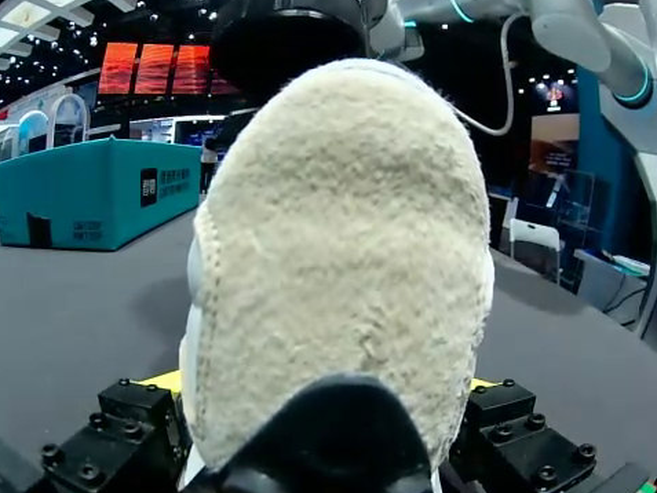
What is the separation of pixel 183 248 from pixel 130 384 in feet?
0.97

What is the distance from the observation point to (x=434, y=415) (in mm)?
48

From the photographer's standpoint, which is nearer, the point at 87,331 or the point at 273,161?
the point at 273,161

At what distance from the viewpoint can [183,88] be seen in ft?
15.28

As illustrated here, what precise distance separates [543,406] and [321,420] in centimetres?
15.5

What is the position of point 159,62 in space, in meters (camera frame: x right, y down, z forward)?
(-3.384, -3.784, 4.275)

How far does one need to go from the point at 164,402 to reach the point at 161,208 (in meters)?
0.45

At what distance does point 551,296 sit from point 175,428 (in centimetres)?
38.9

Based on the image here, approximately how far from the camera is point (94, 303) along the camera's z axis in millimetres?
176

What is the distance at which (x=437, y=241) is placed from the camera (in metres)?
0.05

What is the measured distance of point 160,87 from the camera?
4464 millimetres

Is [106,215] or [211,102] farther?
[211,102]

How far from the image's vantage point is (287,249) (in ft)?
0.17

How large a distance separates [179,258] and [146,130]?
19.682 ft

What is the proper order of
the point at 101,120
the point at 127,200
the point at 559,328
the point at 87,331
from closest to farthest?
the point at 87,331 → the point at 559,328 → the point at 127,200 → the point at 101,120

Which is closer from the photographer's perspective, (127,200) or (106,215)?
(106,215)

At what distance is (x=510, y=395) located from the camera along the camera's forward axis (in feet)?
0.21

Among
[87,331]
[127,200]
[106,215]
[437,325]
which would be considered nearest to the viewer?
[437,325]

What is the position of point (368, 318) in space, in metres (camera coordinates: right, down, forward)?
(0.007, 0.012, 0.049)

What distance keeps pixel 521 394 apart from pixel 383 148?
0.256ft

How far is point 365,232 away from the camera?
51 mm

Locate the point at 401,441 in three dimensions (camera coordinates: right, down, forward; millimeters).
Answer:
(13, 35, 43)

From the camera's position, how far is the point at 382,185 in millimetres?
52
